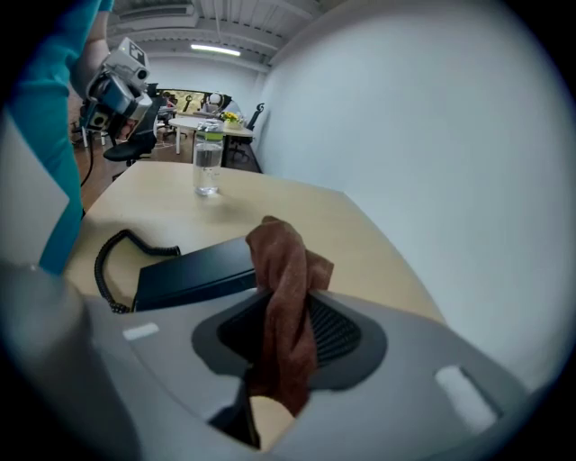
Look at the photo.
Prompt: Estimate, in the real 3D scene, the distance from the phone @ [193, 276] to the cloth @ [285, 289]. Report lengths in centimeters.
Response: 9.8

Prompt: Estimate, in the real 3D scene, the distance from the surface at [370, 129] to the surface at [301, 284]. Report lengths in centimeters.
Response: 86.7

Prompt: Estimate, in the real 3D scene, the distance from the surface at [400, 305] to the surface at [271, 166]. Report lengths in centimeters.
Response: 206.3

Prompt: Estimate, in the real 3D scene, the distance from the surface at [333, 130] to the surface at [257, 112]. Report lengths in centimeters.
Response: 231.9

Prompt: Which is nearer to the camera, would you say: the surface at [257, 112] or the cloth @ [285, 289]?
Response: cloth @ [285, 289]

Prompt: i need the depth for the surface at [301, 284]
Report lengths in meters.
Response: 0.090

